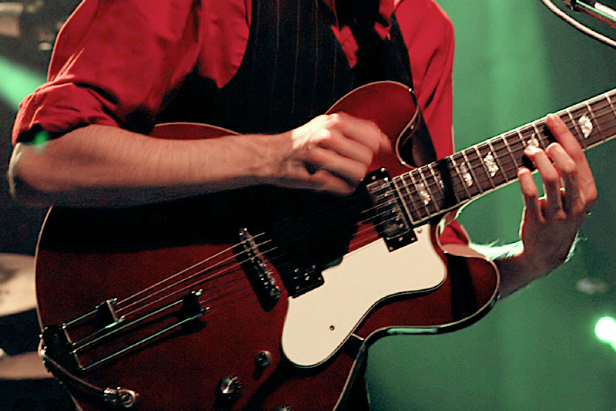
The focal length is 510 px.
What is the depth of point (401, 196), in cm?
58.9
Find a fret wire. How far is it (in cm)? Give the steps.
Pixel: (420, 193)
Endpoints: (410, 172), (428, 215)
Size in pixels = √((428 - 410)² + (215 - 172)²) = 47 px
Physical size ≈ 5.4 cm
Distance from the camera = focal length · physical size / size in pixels = 510 · 5.4 / 47 = 58.6 cm
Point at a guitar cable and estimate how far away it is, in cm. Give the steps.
Pixel: (88, 388)
Endpoints: (38, 354), (132, 406)
Size in pixels = √((132 - 38)² + (406 - 354)²) = 107 px
Physical size ≈ 10.4 cm
Distance from the camera = focal length · physical size / size in pixels = 510 · 10.4 / 107 = 49.6 cm
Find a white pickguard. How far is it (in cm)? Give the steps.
Pixel: (356, 295)
Endpoints: (282, 346), (431, 243)
Size in pixels = √((431 - 282)² + (346 - 243)²) = 181 px
Physical size ≈ 20.1 cm
Distance from the camera = focal length · physical size / size in pixels = 510 · 20.1 / 181 = 56.6 cm
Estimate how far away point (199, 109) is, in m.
0.60
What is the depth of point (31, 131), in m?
0.49
